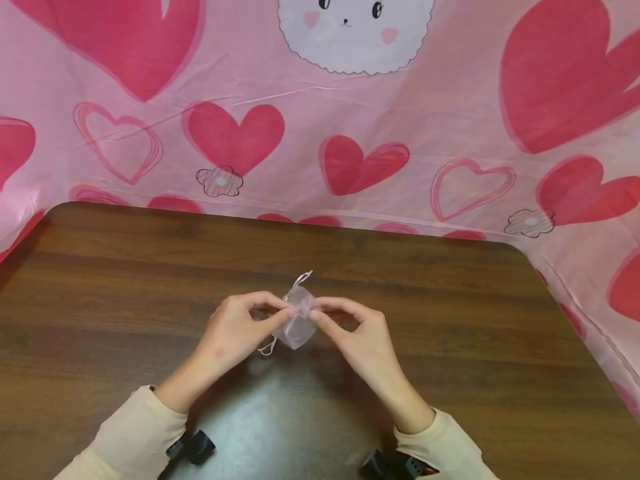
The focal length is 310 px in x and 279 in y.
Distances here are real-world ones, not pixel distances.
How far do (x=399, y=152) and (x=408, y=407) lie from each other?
0.41 meters

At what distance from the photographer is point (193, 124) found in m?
0.47

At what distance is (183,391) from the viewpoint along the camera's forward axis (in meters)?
0.29

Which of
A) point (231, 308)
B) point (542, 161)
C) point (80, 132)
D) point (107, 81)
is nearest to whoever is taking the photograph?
point (231, 308)

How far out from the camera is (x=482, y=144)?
529 mm

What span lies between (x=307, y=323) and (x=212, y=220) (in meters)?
0.36

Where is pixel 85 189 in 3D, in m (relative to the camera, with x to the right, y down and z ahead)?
(-0.464, -0.112, 0.571)

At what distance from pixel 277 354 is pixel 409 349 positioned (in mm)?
208

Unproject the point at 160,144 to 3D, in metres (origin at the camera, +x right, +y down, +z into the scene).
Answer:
(-0.265, -0.178, 0.492)

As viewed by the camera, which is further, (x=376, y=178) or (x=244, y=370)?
(x=376, y=178)

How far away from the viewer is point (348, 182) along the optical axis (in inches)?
22.26

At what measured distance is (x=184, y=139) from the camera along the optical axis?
48.8 cm

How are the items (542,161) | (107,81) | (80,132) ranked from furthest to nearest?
(542,161)
(80,132)
(107,81)

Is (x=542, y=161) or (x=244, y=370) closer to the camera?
(x=244, y=370)

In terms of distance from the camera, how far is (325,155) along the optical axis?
517mm

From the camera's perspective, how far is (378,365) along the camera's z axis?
332mm

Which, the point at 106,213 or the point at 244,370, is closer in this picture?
the point at 244,370

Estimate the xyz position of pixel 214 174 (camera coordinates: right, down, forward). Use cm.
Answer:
(-19.5, -13.5, 55.4)

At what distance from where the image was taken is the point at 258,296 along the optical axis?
1.194 feet

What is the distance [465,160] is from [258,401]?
0.53 meters

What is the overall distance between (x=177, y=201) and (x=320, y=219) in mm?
300

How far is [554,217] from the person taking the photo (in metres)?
0.65

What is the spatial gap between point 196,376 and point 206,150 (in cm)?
39.1
